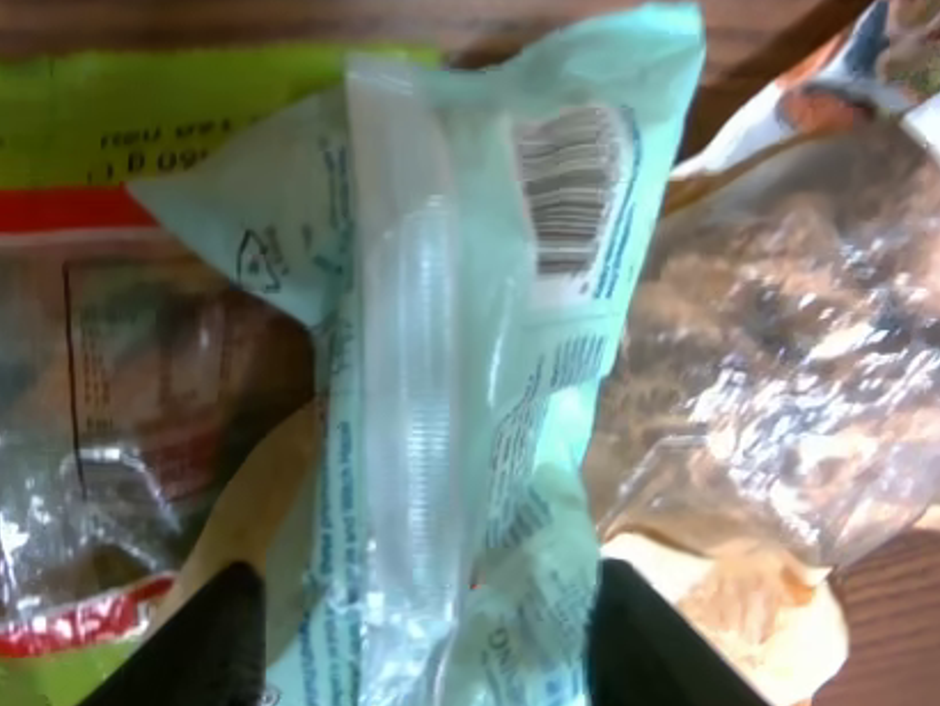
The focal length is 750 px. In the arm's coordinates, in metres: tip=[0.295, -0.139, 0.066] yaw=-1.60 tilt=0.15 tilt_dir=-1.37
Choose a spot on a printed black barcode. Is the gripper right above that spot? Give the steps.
Printed black barcode: at (574, 145)
Spot straight below the gripper: (406, 594)
Offset right in the picture ≈ 0.025 m
Offset up in the picture ≈ 0.053 m
Picture right, in the arm's axes = (cos(yaw), sin(yaw)) = (cos(-1.60), sin(-1.60)) = (-0.029, -1.000)
Picture up, in the arm's axes = (-sin(yaw), cos(yaw)) = (1.000, -0.029)
Move = offset right × picture right + offset up × picture up = 0.025 × (-0.029, -1.000) + 0.053 × (1.000, -0.029) = (0.052, -0.027) m
New position = tip + move = (0.295, -0.139) + (0.052, -0.027) = (0.347, -0.166) m
Length of the move = √(0.052² + (-0.027)²) = 0.059 m
Lined up (within 0.02 m)? 0.059 ≥ 0.02, so no
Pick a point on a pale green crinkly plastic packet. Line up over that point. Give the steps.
Pale green crinkly plastic packet: at (450, 253)
Spot straight below the gripper: (406, 594)
Offset right in the picture ≈ 0.007 m
Offset up in the picture ≈ 0.042 m
Picture right, in the arm's axes = (cos(yaw), sin(yaw)) = (cos(-1.60), sin(-1.60)) = (-0.029, -1.000)
Picture up, in the arm's axes = (-sin(yaw), cos(yaw)) = (1.000, -0.029)
Move = offset right × picture right + offset up × picture up = 0.007 × (-0.029, -1.000) + 0.042 × (1.000, -0.029) = (0.042, -0.008) m
New position = tip + move = (0.295, -0.139) + (0.042, -0.008) = (0.337, -0.147) m
Length of the move = √(0.042² + (-0.008)²) = 0.043 m
Already lined up (within 0.02 m)? 0.043 ≥ 0.02, so no
